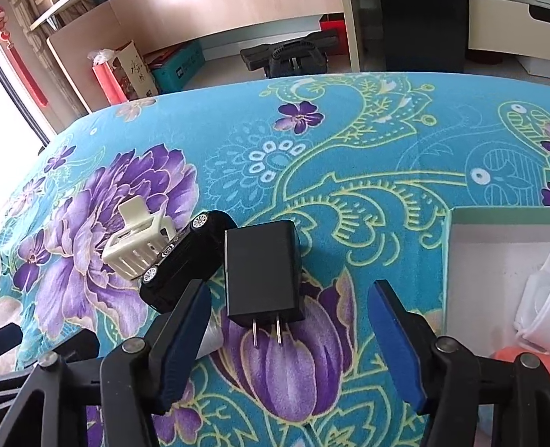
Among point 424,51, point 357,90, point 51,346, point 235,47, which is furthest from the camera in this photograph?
point 235,47

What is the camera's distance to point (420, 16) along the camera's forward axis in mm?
799

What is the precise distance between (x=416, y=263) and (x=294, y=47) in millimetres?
886

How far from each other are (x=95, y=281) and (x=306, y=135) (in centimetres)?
20.7

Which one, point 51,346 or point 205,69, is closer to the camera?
point 51,346

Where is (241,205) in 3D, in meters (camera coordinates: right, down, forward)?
(-0.024, -0.013, 0.216)

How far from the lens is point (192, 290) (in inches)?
4.26

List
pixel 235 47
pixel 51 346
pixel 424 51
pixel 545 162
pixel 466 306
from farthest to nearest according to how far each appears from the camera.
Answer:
1. pixel 235 47
2. pixel 424 51
3. pixel 51 346
4. pixel 545 162
5. pixel 466 306

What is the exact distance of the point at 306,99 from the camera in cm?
26.5

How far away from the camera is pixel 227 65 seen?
55.86 inches

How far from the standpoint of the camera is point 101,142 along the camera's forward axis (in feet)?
1.147

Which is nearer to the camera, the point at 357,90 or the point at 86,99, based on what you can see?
the point at 357,90

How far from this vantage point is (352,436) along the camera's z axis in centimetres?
11.6

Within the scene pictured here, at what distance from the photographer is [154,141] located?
30.5cm

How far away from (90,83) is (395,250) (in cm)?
151.1

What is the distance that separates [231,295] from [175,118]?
0.804 feet

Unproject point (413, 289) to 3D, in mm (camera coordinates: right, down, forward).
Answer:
(75, 37, 151)

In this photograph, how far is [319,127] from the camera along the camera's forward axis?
238 millimetres

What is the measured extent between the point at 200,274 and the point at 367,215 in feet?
0.360

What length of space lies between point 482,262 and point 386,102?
0.159 metres

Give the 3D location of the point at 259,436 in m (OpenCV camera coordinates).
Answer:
(-0.009, 0.107, 0.126)

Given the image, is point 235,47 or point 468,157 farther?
point 235,47

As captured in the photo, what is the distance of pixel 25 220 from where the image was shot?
0.297 meters
